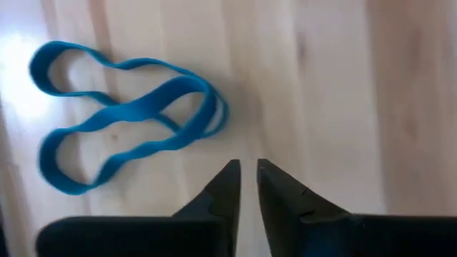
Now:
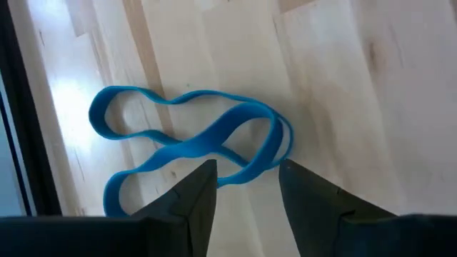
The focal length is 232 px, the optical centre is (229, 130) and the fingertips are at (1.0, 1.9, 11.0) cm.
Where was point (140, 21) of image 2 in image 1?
out of view
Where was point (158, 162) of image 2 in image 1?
[99, 123]
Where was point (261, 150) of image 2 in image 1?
[192, 118]
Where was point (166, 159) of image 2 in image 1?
[107, 121]
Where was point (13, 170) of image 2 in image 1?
out of view
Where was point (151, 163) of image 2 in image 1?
[91, 122]
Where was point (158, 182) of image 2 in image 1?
[98, 144]
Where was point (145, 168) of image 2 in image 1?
[84, 127]
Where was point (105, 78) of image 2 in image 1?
[51, 31]
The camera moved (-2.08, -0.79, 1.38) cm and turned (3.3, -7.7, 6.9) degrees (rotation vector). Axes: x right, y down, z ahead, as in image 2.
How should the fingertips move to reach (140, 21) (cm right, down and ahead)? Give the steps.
Match in image 1: out of view, so can't triangulate
Estimated depth ≈ 17.5 cm
Right of the camera = (x - centre x) × depth / focal length = (140 - 229) × 17.5 / 232 = -6.7 cm
Down from the camera = (y - centre y) × depth / focal length = (21 - 130) × 17.5 / 232 = -8.2 cm
From the fingertips = (right, down, depth) - fingertips = (-6.7, -8.2, 17.5) - (1.0, 1.9, 11.0) = (-7.7, -10.1, 6.5) cm
Would the fingertips close on that exact spot? no
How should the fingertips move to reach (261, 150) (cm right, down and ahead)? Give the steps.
Match in image 1: (192, 118)
Lens distortion: small
With the camera's turn undone = (192, 118) rotated by (-3.3, 7.7, -6.9) degrees = (223, 134)
Disparity in x = 223 - 261 = -38 px
Pixels from centre = 223 - 229 = -6 px
Depth = (focal length × move right - pixels from centre × move ahead) / disparity = (232 × (-2.08) - (-6) × 1.38) / (-38) = (-482.56 - (-8.28)) / (-38) = -474.28 / (-38) = 12.5 cm
Right of the camera = (x - centre x) × depth / focal length = (261 - 229) × 12.5 / 232 = 1.7 cm
Down from the camera = (y - centre y) × depth / focal length = (150 - 130) × 12.5 / 232 = 1.1 cm
From the fingertips = (right, down, depth) - fingertips = (1.7, 1.1, 12.5) - (1.0, 1.9, 11.0) = (0.7, -0.8, 1.5) cm
Would the fingertips close on that exact spot? no
